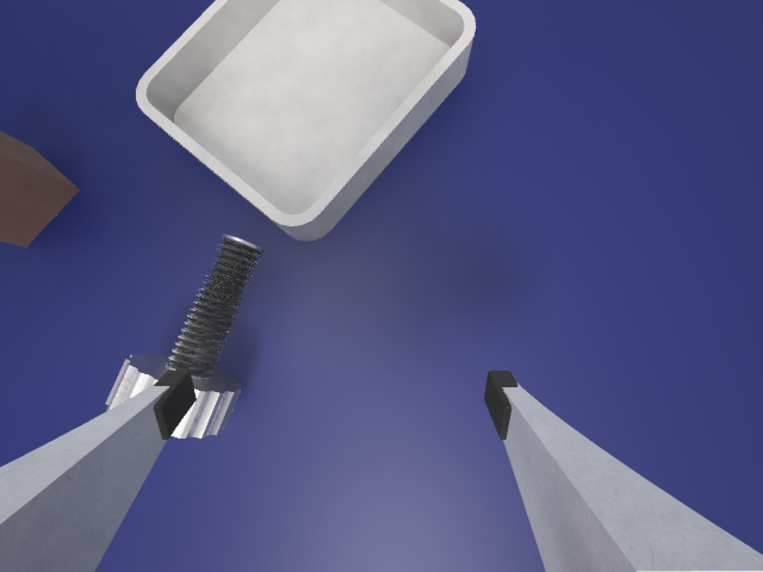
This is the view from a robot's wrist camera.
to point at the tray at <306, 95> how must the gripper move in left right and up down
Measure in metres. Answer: 0.028 meters left, 0.096 meters up.
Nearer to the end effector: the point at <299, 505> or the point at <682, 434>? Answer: The point at <299, 505>.
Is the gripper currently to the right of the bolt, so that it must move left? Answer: Yes.
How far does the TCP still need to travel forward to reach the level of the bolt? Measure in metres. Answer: Approximately 0.039 meters.
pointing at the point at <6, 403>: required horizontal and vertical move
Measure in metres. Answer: 0.183 meters left, 0.055 meters down.
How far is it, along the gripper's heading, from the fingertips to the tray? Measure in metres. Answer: Approximately 0.132 meters.
